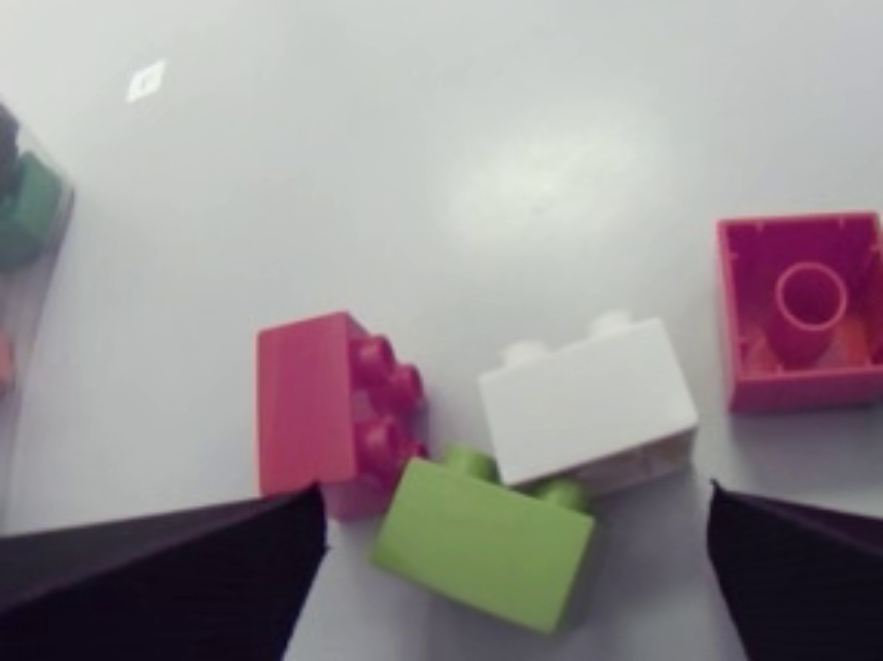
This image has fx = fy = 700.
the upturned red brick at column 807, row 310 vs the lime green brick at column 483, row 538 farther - The upturned red brick.
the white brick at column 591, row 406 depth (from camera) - 10.8 centimetres.
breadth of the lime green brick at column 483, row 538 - 2.0 centimetres.
